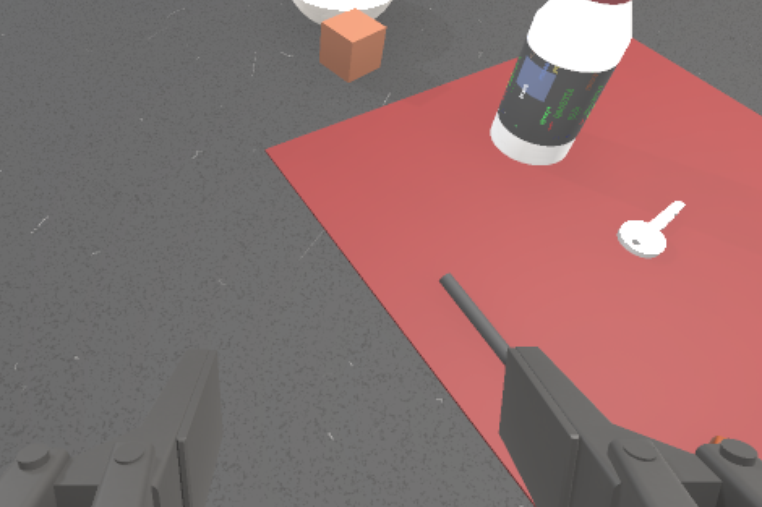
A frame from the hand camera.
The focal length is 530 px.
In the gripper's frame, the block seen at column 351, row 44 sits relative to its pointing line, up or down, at 88 mm up.
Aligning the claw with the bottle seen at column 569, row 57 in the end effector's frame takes 112 mm to the right and 78 mm up.
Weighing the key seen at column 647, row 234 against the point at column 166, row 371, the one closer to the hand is the point at column 166, row 371.
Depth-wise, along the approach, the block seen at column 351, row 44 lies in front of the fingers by 244 mm.
